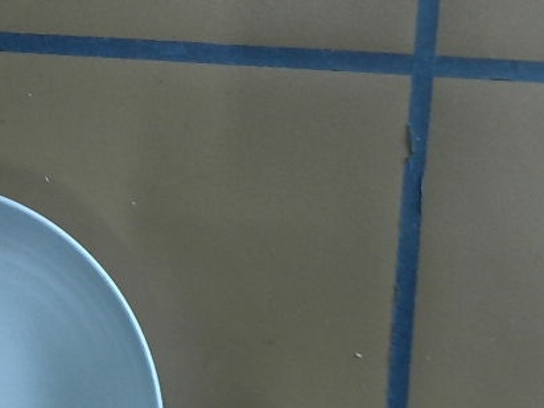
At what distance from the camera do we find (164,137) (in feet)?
0.989

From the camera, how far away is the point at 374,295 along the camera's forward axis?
294mm

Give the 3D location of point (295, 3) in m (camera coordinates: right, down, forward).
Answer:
(0.011, -0.097, 0.305)

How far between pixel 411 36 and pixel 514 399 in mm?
179

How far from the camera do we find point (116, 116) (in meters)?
0.303

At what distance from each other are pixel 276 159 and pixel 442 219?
0.277ft

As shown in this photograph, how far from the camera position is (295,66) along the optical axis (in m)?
0.303

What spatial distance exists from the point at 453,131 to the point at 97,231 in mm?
180

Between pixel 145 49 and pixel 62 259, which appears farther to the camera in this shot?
pixel 145 49

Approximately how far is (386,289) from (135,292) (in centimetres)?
12.2

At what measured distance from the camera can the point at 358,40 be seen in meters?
0.303

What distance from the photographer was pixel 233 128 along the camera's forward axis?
0.301m

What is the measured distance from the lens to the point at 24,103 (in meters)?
0.304

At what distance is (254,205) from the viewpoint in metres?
0.298

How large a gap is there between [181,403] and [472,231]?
0.534 ft

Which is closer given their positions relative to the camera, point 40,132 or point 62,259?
point 62,259

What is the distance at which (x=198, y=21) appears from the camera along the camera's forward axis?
1.001 feet

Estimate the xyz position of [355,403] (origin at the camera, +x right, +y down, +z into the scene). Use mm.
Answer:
(40, 96, 291)

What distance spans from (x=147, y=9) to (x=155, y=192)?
90 mm

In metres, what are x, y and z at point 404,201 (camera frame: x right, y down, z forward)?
(0.063, -0.001, 0.297)
